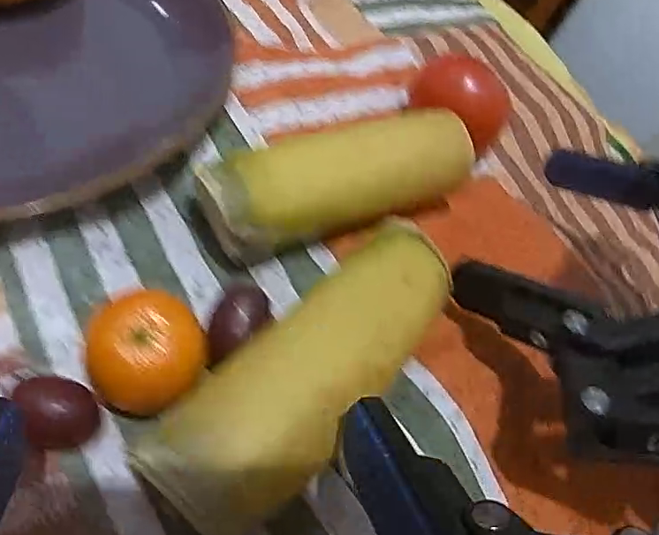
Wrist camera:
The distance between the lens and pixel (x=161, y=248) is 6.7 inches.
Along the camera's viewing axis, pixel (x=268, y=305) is 6.4 inches out.
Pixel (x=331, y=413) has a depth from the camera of 4.9 inches.
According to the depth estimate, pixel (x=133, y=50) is 8.2 inches from the camera.
